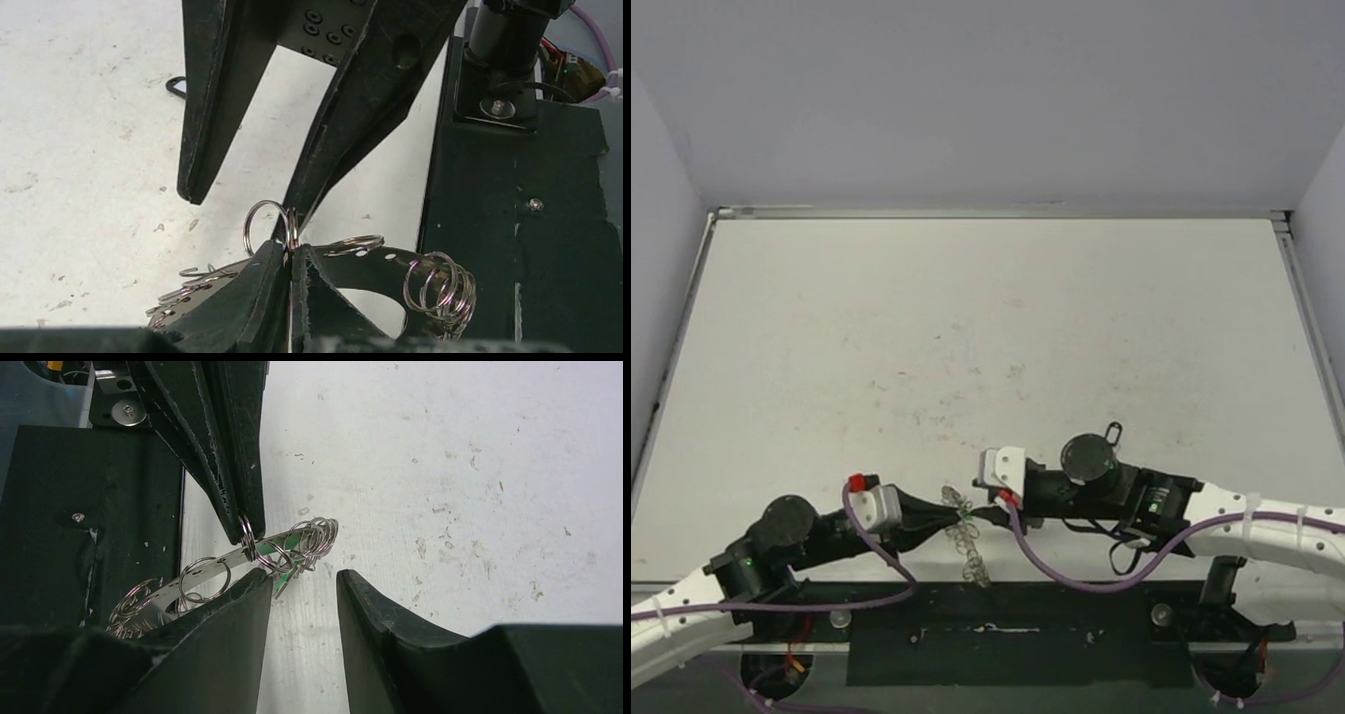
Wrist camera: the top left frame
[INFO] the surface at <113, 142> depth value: 390 mm
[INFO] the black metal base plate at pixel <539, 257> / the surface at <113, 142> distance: 343 mm
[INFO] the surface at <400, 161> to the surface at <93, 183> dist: 243 mm
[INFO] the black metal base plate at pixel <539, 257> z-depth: 313 mm
